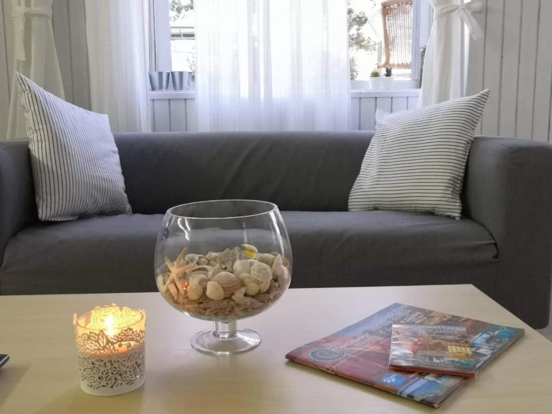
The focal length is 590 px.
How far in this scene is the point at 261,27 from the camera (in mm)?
2682

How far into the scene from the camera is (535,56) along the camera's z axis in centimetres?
279

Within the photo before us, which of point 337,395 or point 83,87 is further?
point 83,87

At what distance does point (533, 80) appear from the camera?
2807 mm

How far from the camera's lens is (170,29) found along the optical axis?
3025 mm

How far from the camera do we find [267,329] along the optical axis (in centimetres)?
95

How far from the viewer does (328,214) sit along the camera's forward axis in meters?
2.00

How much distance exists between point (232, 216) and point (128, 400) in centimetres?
31

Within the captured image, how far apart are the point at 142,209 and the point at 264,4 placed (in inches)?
43.1

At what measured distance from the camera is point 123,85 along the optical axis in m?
2.68

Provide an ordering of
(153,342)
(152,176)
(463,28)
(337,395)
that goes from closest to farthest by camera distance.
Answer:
(337,395)
(153,342)
(152,176)
(463,28)

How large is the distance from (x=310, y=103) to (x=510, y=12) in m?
1.04

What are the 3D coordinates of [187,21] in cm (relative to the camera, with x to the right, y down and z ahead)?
(-45, -95, 302)

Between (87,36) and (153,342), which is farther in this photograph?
(87,36)

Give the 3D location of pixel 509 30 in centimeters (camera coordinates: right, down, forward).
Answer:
(110, -83, 277)

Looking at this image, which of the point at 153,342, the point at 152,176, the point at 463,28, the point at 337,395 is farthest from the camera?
the point at 463,28

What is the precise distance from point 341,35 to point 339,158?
692 mm

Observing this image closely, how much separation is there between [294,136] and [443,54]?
2.75 feet

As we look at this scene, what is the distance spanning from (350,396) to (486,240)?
1.16m

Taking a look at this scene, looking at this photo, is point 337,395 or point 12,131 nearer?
point 337,395

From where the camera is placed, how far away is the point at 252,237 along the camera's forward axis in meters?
0.82

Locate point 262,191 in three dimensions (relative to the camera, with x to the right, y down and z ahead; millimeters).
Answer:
(-54, -63, 2314)

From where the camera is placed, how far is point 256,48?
105 inches
